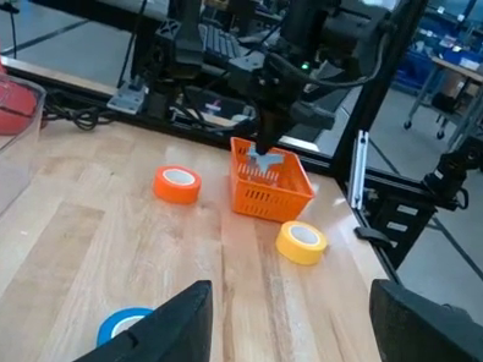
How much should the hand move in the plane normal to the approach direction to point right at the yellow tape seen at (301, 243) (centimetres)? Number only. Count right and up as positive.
(4.6, -13.2)
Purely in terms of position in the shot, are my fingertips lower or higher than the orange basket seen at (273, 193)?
lower
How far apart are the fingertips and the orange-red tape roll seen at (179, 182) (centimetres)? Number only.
42.4
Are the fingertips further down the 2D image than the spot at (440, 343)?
no
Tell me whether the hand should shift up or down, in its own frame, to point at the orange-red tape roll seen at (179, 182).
down
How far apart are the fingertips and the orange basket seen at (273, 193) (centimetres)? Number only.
42.0
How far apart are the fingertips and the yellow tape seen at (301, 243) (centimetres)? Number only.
37.5
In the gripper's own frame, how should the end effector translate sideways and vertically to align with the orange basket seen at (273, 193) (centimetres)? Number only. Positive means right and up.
(1.4, -8.7)
